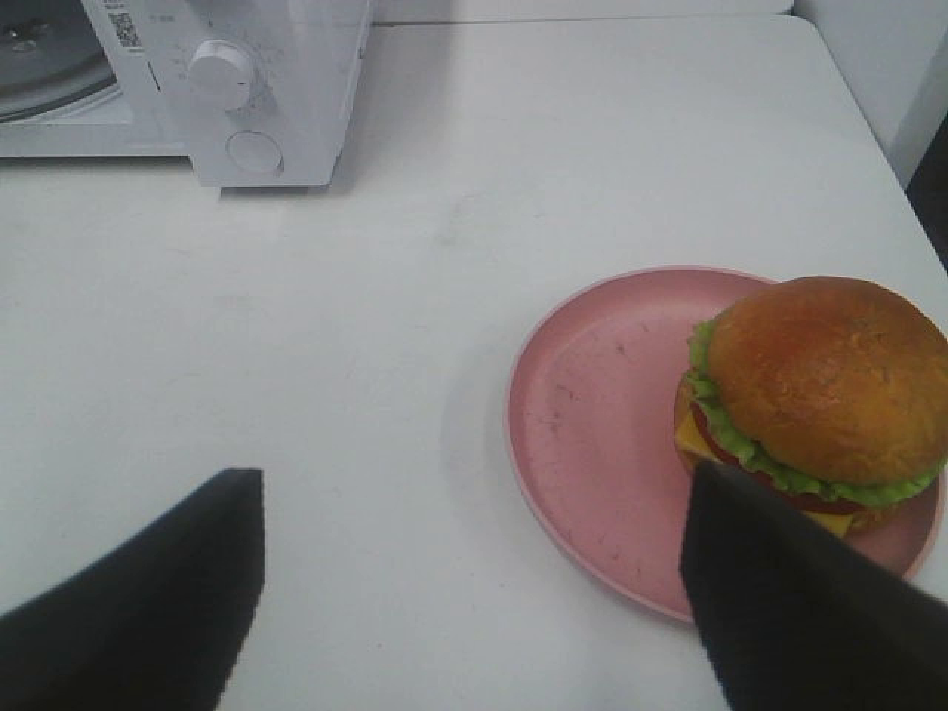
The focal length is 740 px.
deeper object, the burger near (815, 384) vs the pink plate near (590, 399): The pink plate
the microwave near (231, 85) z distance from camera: 44 cm
